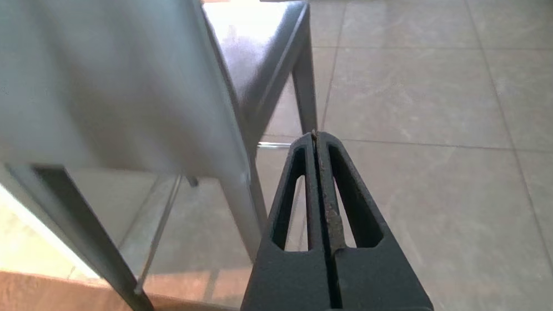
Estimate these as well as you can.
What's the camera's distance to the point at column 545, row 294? It's about 78.0 cm away.
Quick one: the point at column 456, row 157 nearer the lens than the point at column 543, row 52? yes
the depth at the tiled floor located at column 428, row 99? 129.2 cm, roughly.
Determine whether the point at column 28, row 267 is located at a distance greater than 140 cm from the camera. no
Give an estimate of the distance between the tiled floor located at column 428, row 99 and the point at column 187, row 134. Straight line: 114.0 cm.
